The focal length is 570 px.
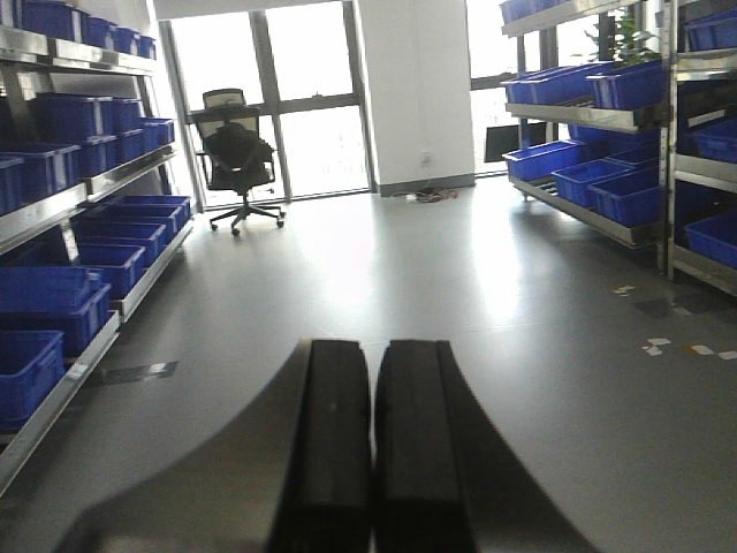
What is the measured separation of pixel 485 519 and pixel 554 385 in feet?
6.437

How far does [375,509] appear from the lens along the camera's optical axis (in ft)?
0.250

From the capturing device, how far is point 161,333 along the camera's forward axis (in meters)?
2.662

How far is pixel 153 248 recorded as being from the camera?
9.740 ft

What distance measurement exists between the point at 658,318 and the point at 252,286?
1.993 m

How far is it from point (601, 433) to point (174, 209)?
113.42 inches

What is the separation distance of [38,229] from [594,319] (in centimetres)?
205.9

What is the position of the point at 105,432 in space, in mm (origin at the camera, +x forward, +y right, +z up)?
(1895, -831, -605)

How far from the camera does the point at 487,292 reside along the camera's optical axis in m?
2.712

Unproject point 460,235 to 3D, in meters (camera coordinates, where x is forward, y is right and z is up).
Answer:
(3.700, 0.674, 0.094)

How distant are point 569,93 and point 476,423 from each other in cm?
389.6

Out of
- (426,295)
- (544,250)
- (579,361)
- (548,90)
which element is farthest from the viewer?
(548,90)

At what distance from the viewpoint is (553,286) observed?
8.868ft

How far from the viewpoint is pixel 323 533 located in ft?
0.245

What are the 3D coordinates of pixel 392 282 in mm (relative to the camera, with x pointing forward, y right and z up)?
(2978, 187, -172)

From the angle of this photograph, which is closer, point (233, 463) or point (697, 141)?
point (233, 463)

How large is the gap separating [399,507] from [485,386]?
1938mm

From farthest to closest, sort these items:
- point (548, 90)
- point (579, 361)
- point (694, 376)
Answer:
point (548, 90)
point (579, 361)
point (694, 376)

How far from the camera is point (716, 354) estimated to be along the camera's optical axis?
1.956m

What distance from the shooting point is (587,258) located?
118.61 inches

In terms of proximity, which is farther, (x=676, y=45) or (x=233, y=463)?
(x=676, y=45)

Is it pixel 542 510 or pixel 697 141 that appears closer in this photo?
pixel 542 510

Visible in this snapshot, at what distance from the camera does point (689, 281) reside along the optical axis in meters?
2.574
